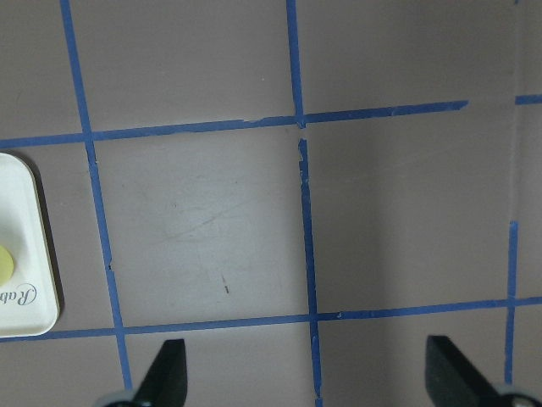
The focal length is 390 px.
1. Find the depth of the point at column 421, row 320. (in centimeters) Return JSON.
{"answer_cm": 48.4}
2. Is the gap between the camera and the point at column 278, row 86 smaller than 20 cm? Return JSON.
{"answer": false}
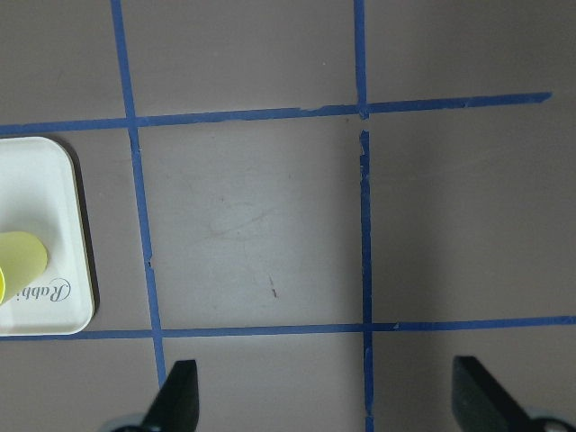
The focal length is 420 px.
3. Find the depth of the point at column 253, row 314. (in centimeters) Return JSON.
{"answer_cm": 47.3}
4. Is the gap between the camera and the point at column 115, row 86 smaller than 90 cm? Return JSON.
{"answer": true}
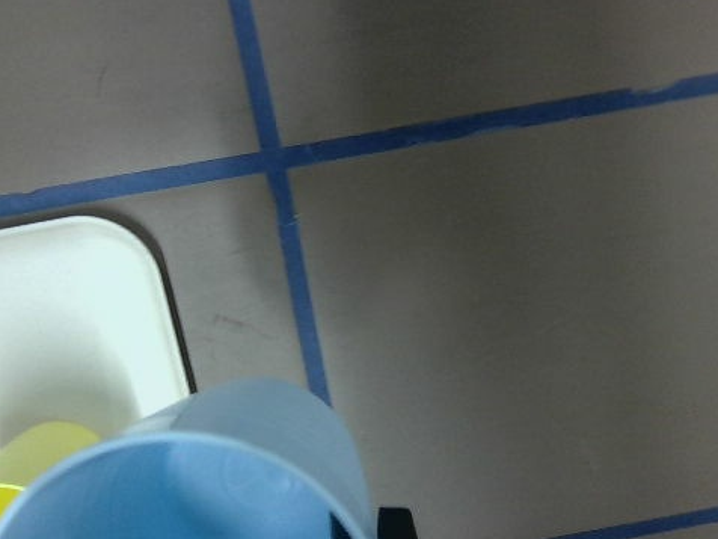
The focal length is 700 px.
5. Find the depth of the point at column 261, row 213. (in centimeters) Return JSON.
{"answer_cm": 33.9}
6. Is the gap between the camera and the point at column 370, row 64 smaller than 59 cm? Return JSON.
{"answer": true}
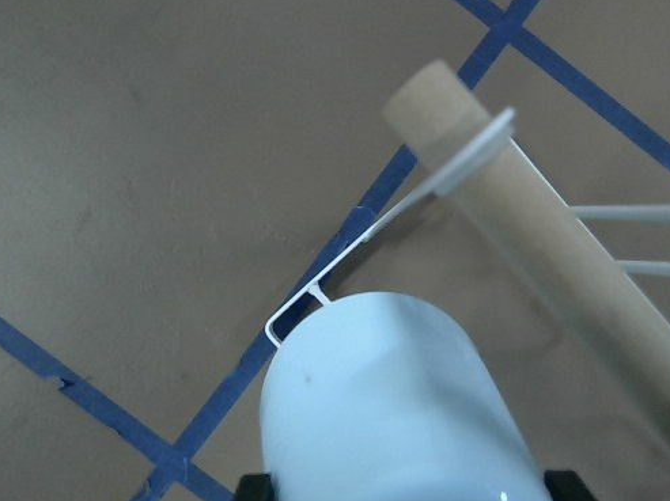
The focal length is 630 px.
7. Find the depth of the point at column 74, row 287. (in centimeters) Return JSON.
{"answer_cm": 27.2}
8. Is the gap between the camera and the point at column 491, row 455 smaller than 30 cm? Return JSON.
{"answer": true}
